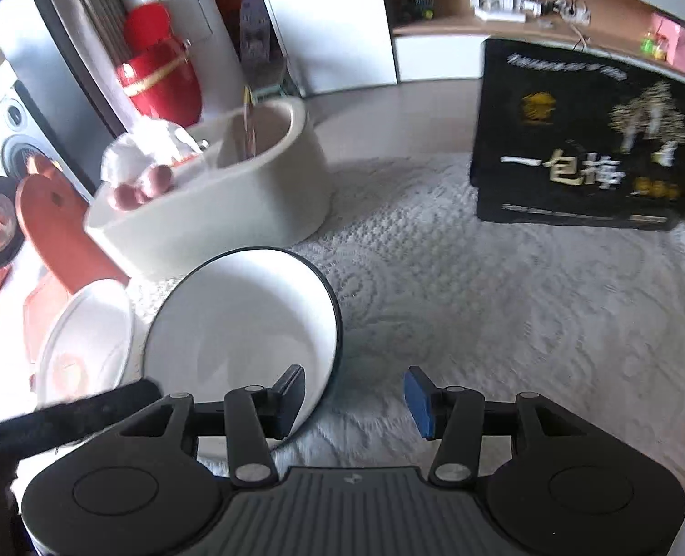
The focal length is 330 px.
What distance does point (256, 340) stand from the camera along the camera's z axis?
9.33 inches

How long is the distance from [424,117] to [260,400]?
1241 mm

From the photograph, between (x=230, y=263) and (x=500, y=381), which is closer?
(x=500, y=381)

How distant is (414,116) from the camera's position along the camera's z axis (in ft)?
3.696

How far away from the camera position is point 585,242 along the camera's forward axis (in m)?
0.249

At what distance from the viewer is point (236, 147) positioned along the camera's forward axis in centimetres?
27.7

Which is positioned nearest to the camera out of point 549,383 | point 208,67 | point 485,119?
point 549,383

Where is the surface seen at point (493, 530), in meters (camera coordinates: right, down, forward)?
(0.022, 0.038, 0.036)

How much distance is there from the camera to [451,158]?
0.342 metres

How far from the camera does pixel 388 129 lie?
3.620ft

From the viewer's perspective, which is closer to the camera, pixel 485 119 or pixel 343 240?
pixel 485 119

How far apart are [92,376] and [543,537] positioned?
0.349m

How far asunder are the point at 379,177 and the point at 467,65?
1252mm

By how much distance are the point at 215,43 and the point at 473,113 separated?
105.8 cm

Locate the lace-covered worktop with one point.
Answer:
(509, 314)

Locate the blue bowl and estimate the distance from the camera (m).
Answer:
[245, 332], 0.240 m

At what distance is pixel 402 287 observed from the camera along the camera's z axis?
10.58 inches

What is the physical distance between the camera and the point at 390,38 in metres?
1.110

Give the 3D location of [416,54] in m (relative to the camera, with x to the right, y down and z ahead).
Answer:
(0.298, -0.932, 1.162)
